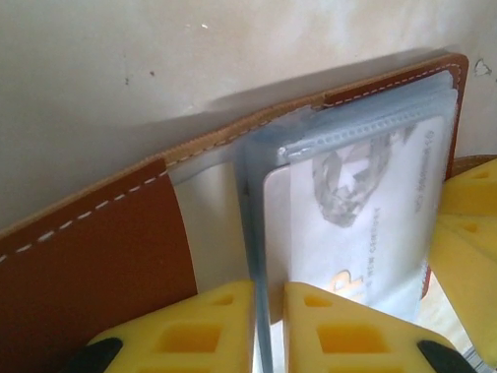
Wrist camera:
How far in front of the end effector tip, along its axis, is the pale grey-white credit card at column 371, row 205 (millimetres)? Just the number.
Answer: 12
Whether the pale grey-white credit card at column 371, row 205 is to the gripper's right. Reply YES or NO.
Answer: YES
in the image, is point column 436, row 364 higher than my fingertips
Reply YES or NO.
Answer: NO
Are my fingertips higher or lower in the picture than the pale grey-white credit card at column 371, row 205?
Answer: lower
